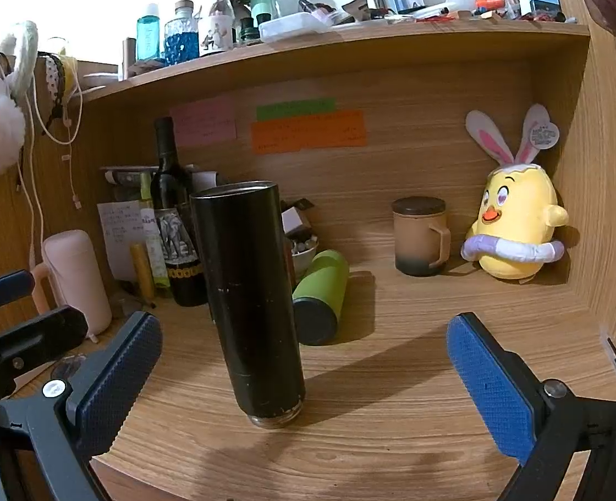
What distance separates the spot at (347, 223) from the camera? In inches, please. Reply in plain English.
It's roughly 25.5 inches from the lens.

Which object, the spot at (50, 9) or the spot at (468, 64), has more distance to the camera? Reply in plain English.
The more distant is the spot at (50, 9).

Taking the spot at (163, 250) as the reference, how far behind it is the spot at (353, 254) in depth? In inches, please. Reply in plain English.
I'd say 6.7 inches.

Find the distance between the spot at (137, 5) and the spot at (50, 9). In inches, please. Reply in plain English.
About 15.7 inches, straight-line.

The spot at (353, 254) is how far from the spot at (347, 223)? In inches, please. Reply in plain English.
It's about 2.6 inches.

How far from the camera would you say the spot at (137, 5) is? In inches, please. Reply in plain English.
Depth: 22.1 inches.

Let me know whether the spot at (172, 301) is farther from the camera than 11 inches.
yes

